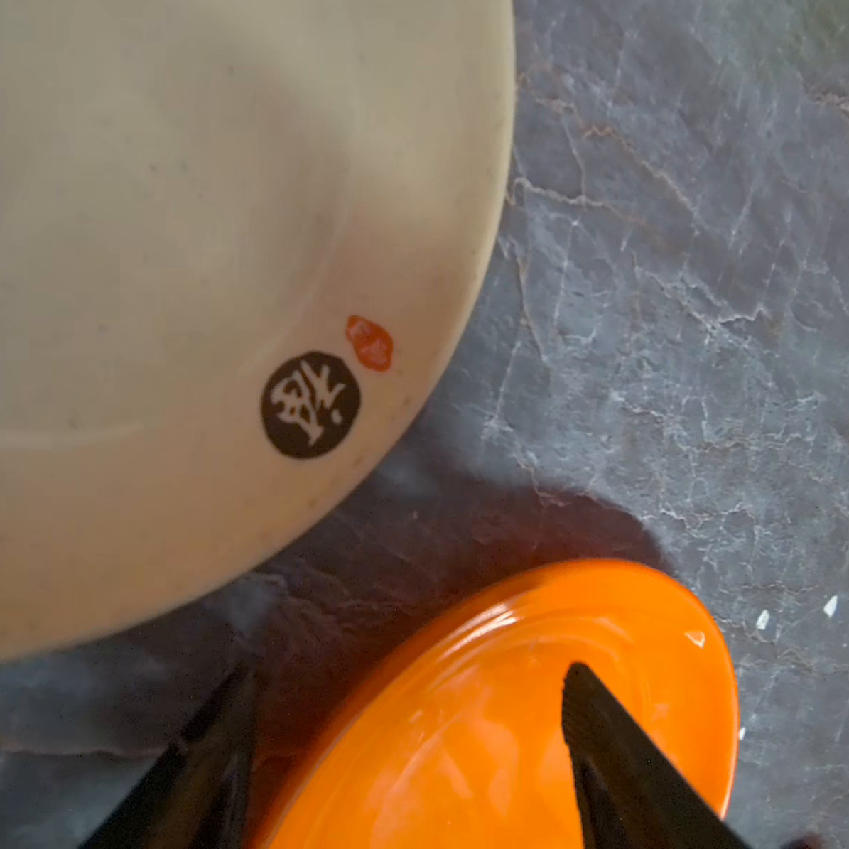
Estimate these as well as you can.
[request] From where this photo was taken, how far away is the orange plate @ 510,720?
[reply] 4.5 inches
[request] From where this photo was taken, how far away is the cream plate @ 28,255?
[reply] 2.7 inches
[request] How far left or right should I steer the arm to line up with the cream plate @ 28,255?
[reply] left by 2.1 inches
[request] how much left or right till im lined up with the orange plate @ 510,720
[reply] right by 1.0 inches
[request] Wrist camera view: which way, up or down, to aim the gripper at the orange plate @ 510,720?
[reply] down
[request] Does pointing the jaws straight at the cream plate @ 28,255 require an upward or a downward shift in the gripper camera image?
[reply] up
